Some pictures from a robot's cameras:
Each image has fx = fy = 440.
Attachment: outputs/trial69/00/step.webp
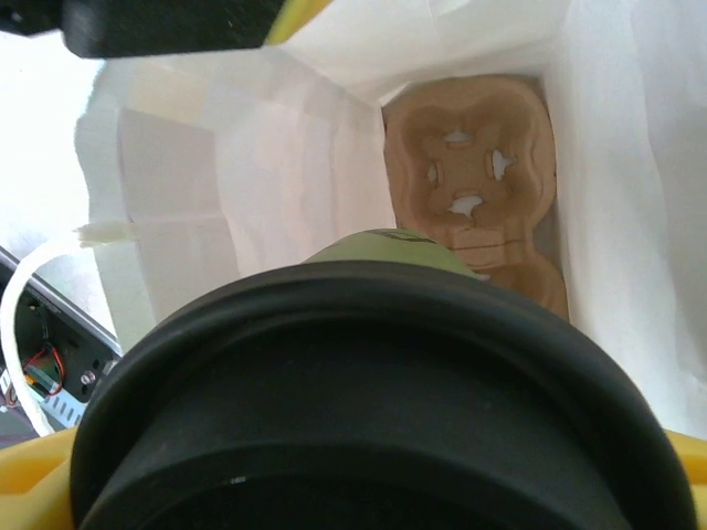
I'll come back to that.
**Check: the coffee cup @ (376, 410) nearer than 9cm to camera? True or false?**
True.

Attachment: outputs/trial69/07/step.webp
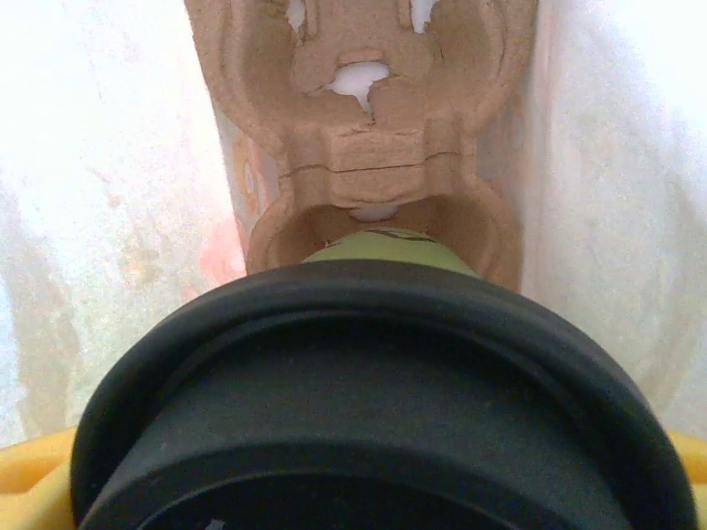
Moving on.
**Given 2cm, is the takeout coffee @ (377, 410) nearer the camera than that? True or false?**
False.

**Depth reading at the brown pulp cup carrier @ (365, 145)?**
14.6cm.

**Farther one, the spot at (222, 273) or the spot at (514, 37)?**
The spot at (222, 273).

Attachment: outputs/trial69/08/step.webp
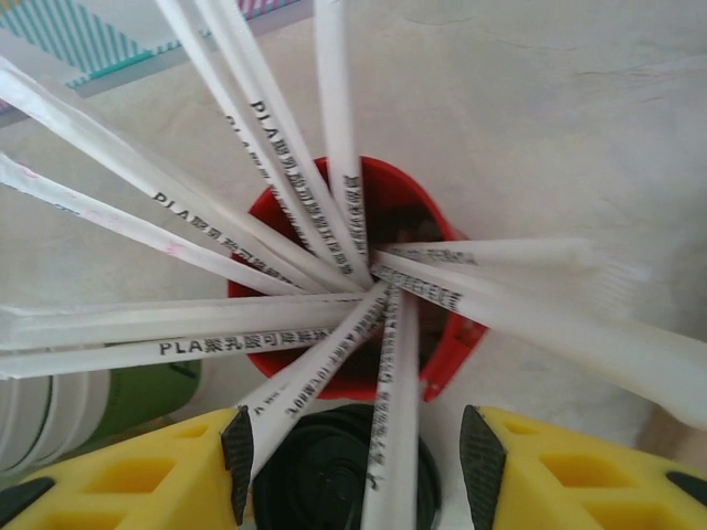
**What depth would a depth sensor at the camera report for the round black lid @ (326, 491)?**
22.9cm.

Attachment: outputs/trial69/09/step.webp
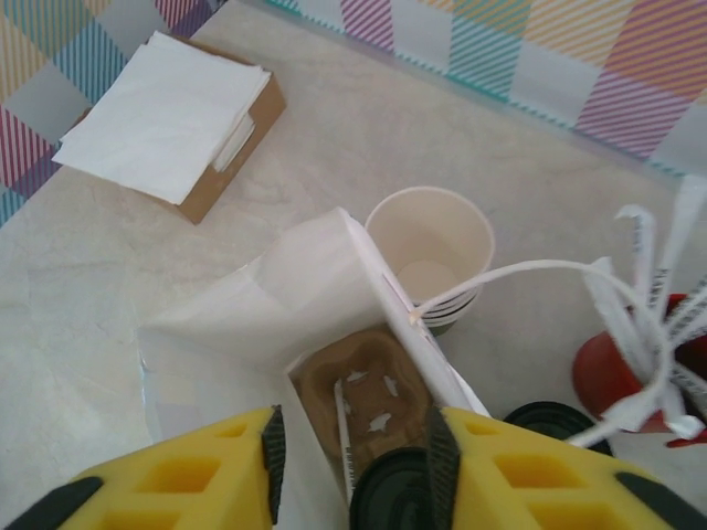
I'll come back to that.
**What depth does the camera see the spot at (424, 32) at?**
54.5cm.

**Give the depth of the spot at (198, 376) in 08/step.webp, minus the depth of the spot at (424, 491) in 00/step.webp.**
26.9cm.

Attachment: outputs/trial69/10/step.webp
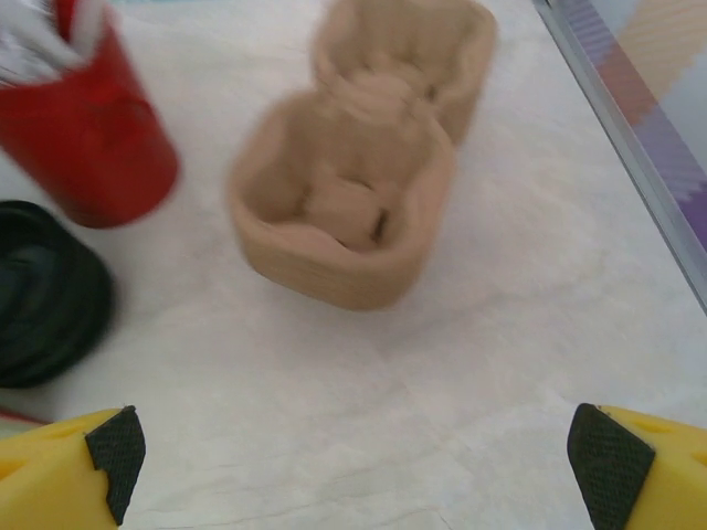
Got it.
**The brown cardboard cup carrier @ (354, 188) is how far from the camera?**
25.3cm.

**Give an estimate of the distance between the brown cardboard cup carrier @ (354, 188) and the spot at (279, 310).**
8.8cm.

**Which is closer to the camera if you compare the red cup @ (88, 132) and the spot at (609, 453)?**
The spot at (609, 453).

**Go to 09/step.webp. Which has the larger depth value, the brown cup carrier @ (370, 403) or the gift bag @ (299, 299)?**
The brown cup carrier.

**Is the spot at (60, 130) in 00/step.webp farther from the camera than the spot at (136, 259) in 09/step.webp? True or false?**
False.

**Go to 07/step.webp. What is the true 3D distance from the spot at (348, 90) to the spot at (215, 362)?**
11.5cm.

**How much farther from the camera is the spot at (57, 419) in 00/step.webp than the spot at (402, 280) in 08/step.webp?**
29.9cm.

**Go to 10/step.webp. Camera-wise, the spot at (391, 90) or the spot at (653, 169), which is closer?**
The spot at (391, 90).

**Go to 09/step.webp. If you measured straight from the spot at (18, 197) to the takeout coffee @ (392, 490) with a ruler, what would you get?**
68.5cm.

